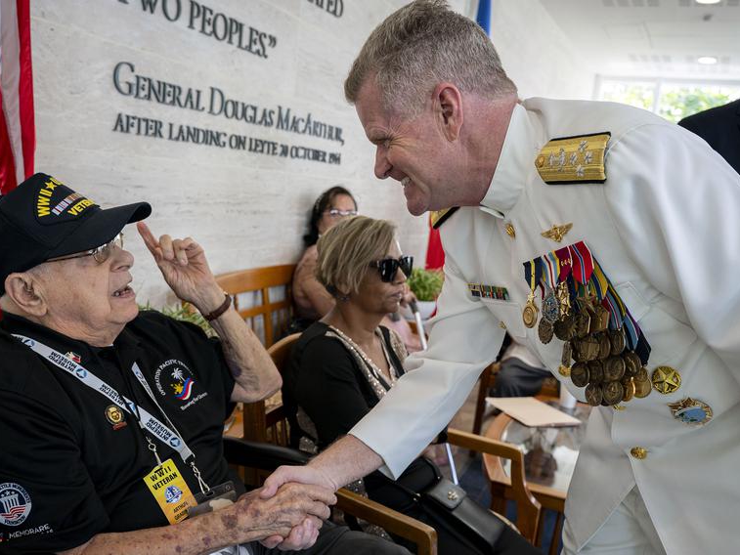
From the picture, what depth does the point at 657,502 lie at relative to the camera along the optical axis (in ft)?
3.49

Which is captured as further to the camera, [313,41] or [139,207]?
[313,41]

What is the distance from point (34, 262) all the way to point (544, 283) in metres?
1.09

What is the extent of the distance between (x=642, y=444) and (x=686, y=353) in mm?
204

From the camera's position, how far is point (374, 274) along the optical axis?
2210mm

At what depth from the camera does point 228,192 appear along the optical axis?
322 cm

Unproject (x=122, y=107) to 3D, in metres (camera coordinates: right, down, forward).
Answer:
(-1.05, -0.72, 2.51)

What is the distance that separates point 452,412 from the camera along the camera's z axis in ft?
4.65

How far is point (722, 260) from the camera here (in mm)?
839

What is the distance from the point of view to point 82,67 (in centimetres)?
232

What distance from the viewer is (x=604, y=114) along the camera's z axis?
1.01 meters

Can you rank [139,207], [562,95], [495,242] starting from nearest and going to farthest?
[495,242] < [139,207] < [562,95]

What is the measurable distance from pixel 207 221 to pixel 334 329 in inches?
54.4

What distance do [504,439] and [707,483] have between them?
1801 millimetres

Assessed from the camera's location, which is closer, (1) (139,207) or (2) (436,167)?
(2) (436,167)

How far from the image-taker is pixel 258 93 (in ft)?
10.9

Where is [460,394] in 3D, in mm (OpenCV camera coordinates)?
(214, 276, 1404)

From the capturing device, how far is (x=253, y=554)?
1.49 metres

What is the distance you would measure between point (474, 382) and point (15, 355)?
3.41ft

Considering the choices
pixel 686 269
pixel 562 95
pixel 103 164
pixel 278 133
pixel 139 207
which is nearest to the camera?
pixel 686 269

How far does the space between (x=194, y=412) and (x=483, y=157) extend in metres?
1.02

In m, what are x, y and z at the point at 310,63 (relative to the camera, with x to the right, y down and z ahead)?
(-0.38, -1.35, 3.73)
